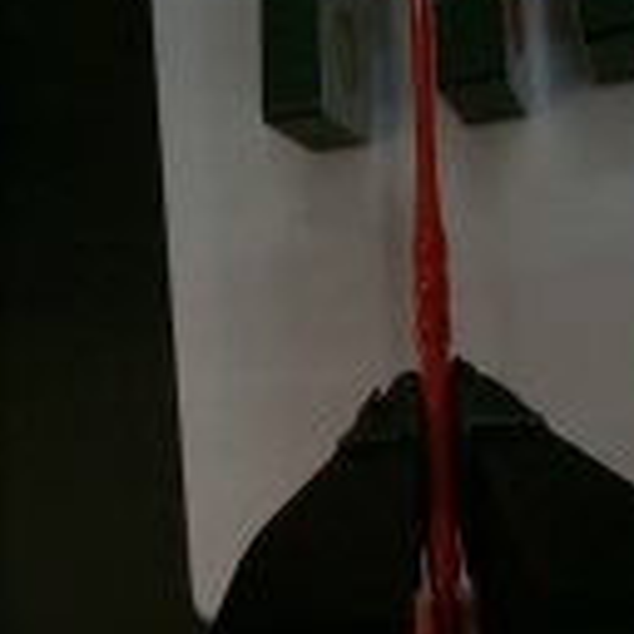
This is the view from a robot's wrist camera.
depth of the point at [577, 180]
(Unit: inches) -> Its depth is about 9.5 inches.
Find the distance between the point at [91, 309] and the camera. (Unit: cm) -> The camera is 32.7 centimetres from the point at [91, 309].
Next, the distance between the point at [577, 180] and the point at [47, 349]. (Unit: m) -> roughly 0.222 metres
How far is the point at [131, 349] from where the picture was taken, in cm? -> Estimated at 31.7 centimetres.
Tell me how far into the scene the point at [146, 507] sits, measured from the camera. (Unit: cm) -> 30.9 centimetres, roughly.
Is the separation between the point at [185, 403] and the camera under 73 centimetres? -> Yep.
